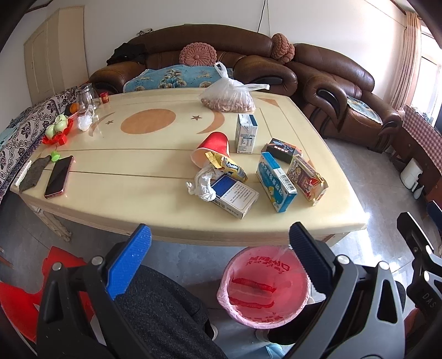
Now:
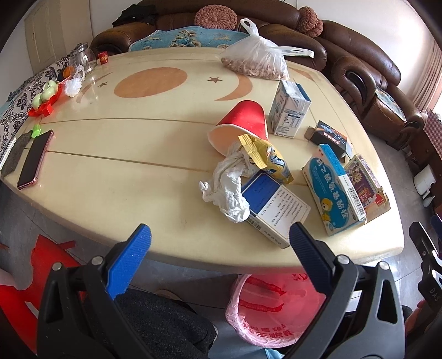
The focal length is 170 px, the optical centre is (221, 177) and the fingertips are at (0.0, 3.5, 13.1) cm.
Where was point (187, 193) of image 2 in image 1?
[180, 191]
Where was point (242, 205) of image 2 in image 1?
[210, 191]
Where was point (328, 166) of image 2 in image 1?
[267, 164]
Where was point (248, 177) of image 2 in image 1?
[216, 178]
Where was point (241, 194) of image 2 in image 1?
[210, 187]
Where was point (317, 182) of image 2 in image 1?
[264, 178]
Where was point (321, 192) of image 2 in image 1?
[267, 183]
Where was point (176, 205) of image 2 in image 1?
[173, 198]
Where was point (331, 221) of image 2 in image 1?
[276, 200]
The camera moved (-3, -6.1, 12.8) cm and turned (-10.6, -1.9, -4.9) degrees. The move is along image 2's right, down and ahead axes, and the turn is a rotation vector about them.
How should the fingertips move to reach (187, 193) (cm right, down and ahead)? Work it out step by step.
Match in image 1: (180, 191)
Lens distortion: small
Corrected for the turn = (180, 191) rotated by (10.6, 1.9, 4.9) degrees = (186, 156)
Disparity in y = 156 - 193 = -37 px
Pixels from centre = 156 - 177 = -21 px
Depth = (focal length · move down - pixels from centre · move ahead) / disparity = (170 · (-6.1) - (-21) · 12.8) / (-37) = (-1037 - (-268.8)) / (-37) = -768.2 / (-37) = 20.8 cm
Right of the camera = (x - centre x) · depth / focal length = (187 - 221) · 20.8 / 170 = -4.2 cm
Down from the camera = (y - centre y) · depth / focal length = (193 - 177) · 20.8 / 170 = 2.0 cm
Offset = (right, down, depth) - fingertips = (-4.2, 2.0, 20.8) - (0.0, 3.5, 13.1) = (-4.2, -1.5, 7.7) cm
Would the fingertips close on that exact spot? no
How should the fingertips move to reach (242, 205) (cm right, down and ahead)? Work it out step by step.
Match in image 1: (210, 191)
Lens distortion: small
Corrected for the turn = (210, 191) rotated by (10.6, 1.9, 4.9) degrees = (216, 159)
Disparity in y = 159 - 205 = -46 px
Pixels from centre = 159 - 177 = -18 px
Depth = (focal length · move down - pixels from centre · move ahead) / disparity = (170 · (-6.1) - (-18) · 12.8) / (-46) = (-1037 - (-230.4)) / (-46) = -806.6 / (-46) = 17.5 cm
Right of the camera = (x - centre x) · depth / focal length = (242 - 221) · 17.5 / 170 = 2.2 cm
Down from the camera = (y - centre y) · depth / focal length = (205 - 177) · 17.5 / 170 = 2.9 cm
Offset = (right, down, depth) - fingertips = (2.2, 2.9, 17.5) - (0.0, 3.5, 13.1) = (2.2, -0.6, 4.4) cm
Would the fingertips close on that exact spot? no
